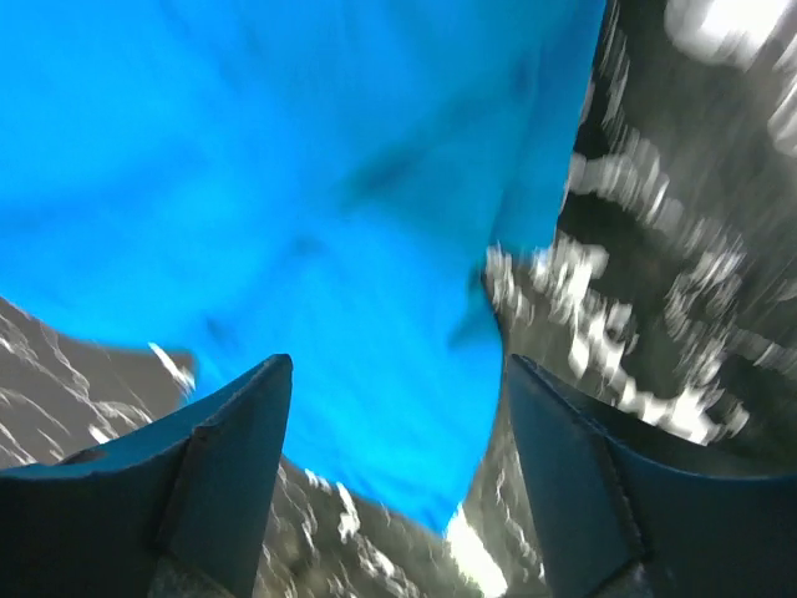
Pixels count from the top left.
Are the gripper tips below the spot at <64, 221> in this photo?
Yes
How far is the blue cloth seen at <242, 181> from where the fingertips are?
Approx. 0.114 m
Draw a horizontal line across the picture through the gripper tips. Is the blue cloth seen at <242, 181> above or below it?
Above
